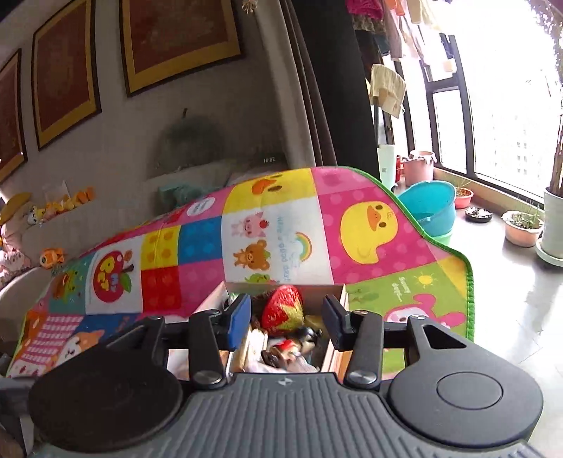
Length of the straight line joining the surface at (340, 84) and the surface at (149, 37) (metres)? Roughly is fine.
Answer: about 1.10 metres
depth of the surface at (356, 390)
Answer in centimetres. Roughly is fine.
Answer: about 5 centimetres
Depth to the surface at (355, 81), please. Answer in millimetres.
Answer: about 868 millimetres
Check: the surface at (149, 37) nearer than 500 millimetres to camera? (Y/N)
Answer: N
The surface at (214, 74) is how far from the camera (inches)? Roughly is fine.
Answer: about 43 inches
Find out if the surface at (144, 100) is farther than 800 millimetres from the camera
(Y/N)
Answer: Y
